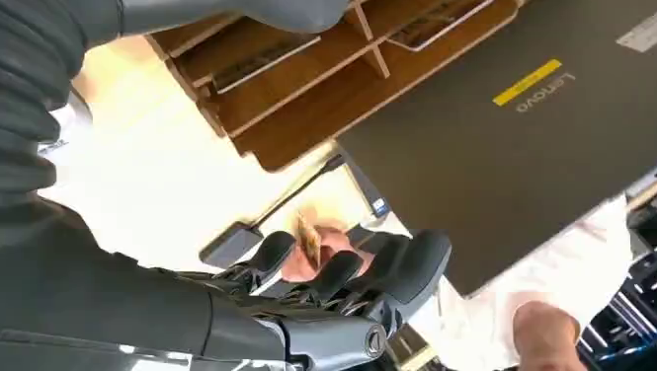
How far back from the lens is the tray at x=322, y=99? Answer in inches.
10.7 in

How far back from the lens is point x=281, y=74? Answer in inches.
9.8 in

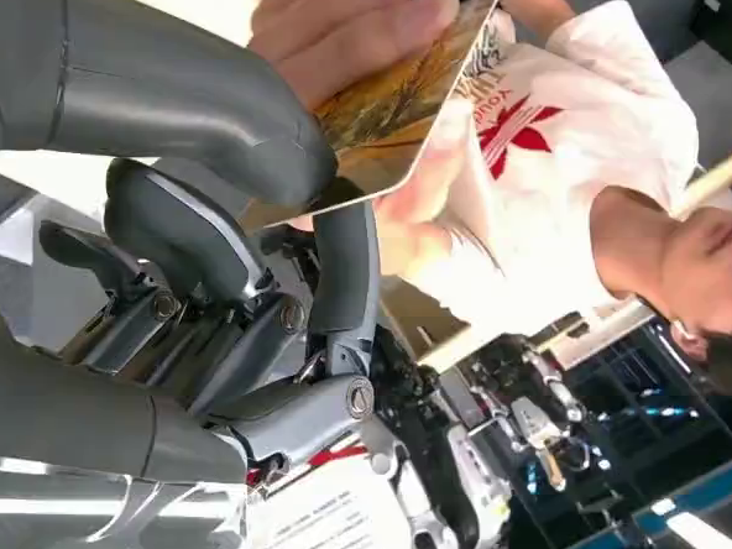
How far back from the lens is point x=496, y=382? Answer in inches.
161.1 in

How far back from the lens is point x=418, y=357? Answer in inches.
92.2 in

